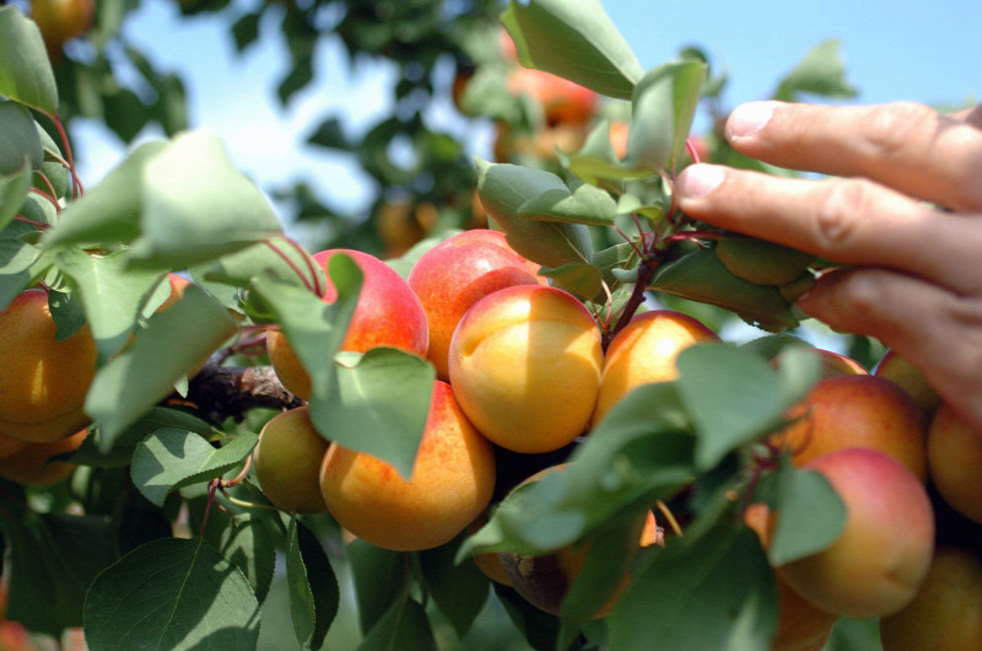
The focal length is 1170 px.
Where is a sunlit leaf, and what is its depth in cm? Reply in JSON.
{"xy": [172, 601], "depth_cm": 34.9}
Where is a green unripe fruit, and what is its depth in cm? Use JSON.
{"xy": [761, 259], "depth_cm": 31.9}
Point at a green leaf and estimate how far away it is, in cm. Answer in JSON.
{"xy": [598, 477], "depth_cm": 25.7}
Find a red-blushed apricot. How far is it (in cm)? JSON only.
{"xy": [425, 490], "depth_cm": 32.6}
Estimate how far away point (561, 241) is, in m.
0.348
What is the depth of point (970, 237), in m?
0.291
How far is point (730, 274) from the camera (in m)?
0.328
